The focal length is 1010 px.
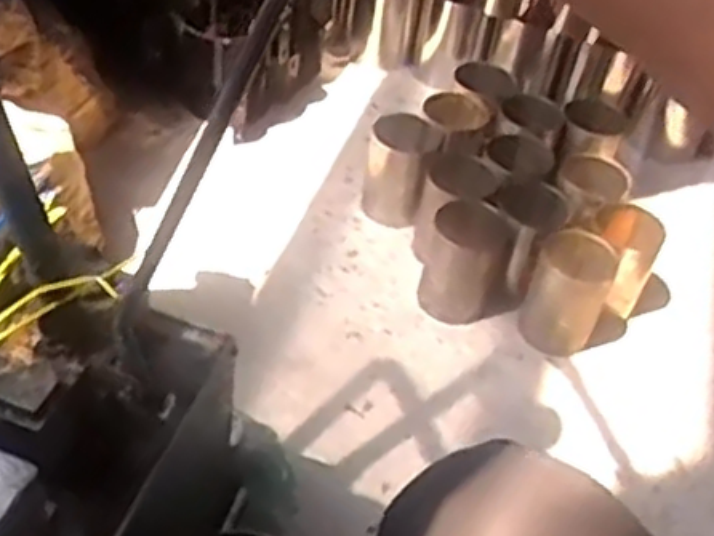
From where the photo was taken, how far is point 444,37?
5.697ft

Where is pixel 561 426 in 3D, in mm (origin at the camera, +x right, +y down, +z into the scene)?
(240, 187, 1195)

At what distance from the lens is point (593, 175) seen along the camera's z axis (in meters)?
1.34

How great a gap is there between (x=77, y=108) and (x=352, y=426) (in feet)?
2.09

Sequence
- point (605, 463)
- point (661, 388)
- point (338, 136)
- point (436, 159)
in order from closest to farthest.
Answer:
point (605, 463) < point (436, 159) < point (661, 388) < point (338, 136)

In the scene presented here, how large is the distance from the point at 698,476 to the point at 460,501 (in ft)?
2.39

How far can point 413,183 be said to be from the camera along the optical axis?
1397mm

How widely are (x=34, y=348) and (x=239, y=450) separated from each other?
38.6 centimetres

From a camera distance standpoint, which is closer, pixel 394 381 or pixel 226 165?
pixel 394 381

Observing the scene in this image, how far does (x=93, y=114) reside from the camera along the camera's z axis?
4.745ft

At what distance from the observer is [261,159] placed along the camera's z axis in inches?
61.81

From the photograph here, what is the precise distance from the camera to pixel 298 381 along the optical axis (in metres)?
1.19

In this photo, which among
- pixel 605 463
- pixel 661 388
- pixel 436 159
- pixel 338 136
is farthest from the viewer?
pixel 338 136

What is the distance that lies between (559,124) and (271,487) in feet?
2.23

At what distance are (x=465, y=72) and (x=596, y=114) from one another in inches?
8.08

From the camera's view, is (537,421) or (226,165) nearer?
(537,421)

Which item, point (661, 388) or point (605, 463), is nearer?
point (605, 463)

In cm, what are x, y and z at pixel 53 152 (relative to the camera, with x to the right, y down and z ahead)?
(-35.9, -13.6, 117.8)

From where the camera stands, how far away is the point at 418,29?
1.71 m

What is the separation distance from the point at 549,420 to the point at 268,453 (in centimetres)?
34.2

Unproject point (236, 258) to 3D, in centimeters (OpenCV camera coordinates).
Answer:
(-18.0, -1.4, 148.7)

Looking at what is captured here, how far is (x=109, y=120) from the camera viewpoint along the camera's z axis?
1433 millimetres

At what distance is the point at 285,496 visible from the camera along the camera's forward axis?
1.05 meters
